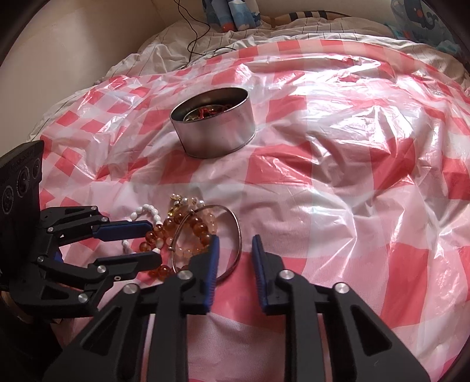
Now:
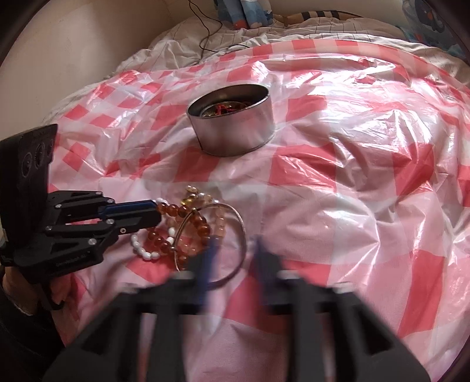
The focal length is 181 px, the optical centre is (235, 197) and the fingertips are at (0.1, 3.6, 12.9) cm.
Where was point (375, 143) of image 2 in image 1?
[352, 139]
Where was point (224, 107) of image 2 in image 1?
[207, 111]
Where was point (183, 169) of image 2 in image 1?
[168, 171]
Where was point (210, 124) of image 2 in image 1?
[192, 127]
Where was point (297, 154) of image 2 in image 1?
[274, 153]
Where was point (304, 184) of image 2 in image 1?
[280, 181]
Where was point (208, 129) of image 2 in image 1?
[190, 132]
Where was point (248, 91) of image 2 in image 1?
[230, 94]
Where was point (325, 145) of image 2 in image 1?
[302, 143]
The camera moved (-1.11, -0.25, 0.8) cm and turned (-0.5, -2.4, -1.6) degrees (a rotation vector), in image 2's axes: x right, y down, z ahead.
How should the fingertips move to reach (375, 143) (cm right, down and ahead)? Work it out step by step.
In image 1: (352, 139)
Lens distortion: too large to triangulate
Estimated depth: about 12.2 cm
Right of the camera: about 12.6 cm
Down from the camera: about -4.9 cm
Offset = (right, down, depth) - fingertips = (12.6, -4.9, 12.2) - (0.1, 3.6, 12.9) = (12.5, -8.5, -0.7) cm
Between the fingers? no
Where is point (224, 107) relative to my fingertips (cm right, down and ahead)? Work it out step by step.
In image 1: (207, 111)
Lens distortion: small
Corrected for the turn = (207, 111) rotated by (0.5, 2.4, 1.6) degrees = (217, 109)
Shift in x = 217 - 224 = -7 px, too small to triangulate
Estimated depth: about 21.8 cm
Right of the camera: about -1.5 cm
Down from the camera: about -11.8 cm
Offset = (right, down, depth) - fingertips = (-1.5, -11.8, 21.8) - (0.1, 3.6, 12.9) = (-1.6, -15.4, 8.9) cm
Between the fingers? no
